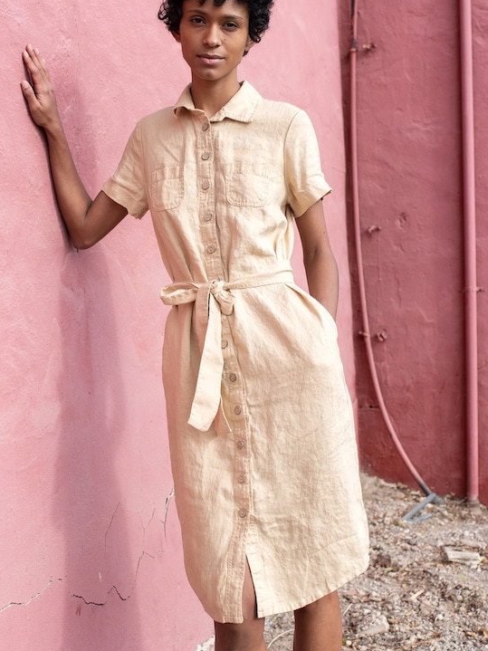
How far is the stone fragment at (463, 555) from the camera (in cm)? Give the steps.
Opposite edges: (442, 553), (482, 560)
Actual size ~ 16.6 cm
Apparent size = sqrt((482 - 442)**2 + (560 - 553)**2) = 41 px
Focal length ~ 860 px
Distance from the camera = focal length * actual size / apparent size = 860 * 16.6 / 41 = 348.2 cm
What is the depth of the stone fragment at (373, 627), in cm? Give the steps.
Opposite edges: (358, 635), (387, 621)
Actual size ~ 11.2 cm
Apparent size = sqrt((387 - 358)**2 + (635 - 621)**2) = 32 px
Distance from the camera = focal length * actual size / apparent size = 860 * 11.2 / 32 = 301.0 cm
